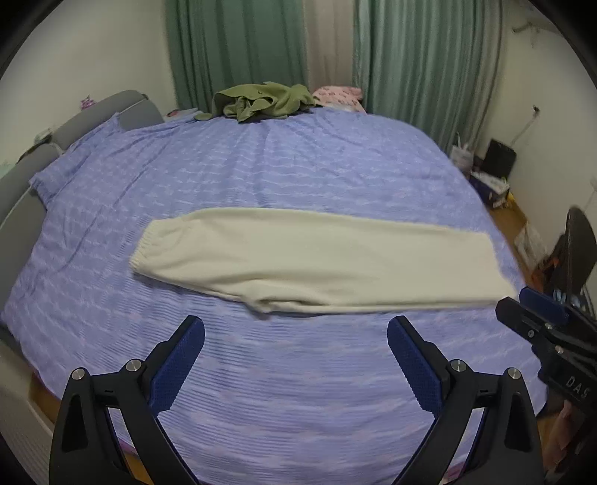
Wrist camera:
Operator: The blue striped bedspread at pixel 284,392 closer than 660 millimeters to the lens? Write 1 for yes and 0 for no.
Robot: 1
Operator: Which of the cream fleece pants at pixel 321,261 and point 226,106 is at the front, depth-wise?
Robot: cream fleece pants at pixel 321,261
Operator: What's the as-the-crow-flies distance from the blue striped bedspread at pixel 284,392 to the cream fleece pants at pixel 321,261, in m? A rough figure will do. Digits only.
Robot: 0.27
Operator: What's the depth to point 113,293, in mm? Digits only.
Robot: 430
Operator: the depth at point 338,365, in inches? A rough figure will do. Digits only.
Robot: 13
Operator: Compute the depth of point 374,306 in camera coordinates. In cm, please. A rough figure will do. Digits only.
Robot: 41
